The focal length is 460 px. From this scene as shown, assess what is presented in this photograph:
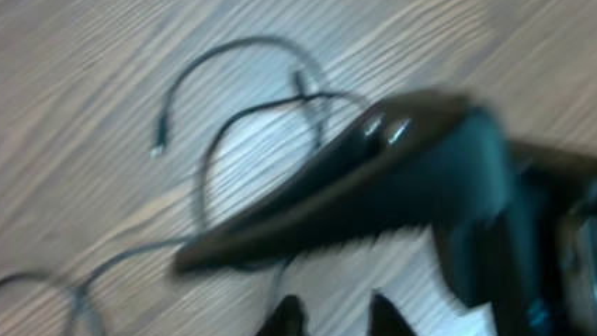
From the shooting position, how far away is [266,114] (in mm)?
405

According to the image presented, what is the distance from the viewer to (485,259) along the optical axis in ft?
0.44

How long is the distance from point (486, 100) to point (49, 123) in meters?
0.38

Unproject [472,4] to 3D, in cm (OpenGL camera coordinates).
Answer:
(16.1, 15.1, -40.5)

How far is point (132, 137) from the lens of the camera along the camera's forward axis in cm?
40.5

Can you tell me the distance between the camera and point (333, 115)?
405 mm

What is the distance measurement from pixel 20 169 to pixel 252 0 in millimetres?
243

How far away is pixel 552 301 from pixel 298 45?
33.1 cm

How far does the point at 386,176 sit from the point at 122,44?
37.2 cm

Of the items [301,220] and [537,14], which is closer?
[301,220]

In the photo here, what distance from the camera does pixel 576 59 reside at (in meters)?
0.40

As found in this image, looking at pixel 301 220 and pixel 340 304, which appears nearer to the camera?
pixel 301 220

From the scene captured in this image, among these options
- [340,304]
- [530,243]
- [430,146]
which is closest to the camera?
[430,146]

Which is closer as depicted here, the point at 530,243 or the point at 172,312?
the point at 530,243

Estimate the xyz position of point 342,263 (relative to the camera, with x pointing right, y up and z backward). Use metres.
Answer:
(0.039, -0.084, -0.403)

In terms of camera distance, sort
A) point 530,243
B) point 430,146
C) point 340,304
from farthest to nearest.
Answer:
point 340,304 → point 530,243 → point 430,146

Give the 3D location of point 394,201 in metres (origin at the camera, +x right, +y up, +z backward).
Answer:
(0.020, -0.007, -0.094)

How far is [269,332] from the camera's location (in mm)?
78

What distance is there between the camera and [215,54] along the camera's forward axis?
1.332 feet

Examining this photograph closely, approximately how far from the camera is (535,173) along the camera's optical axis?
10.5 centimetres

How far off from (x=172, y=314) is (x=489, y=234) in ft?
1.10

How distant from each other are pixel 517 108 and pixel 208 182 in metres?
0.29

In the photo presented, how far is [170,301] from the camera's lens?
0.40 metres
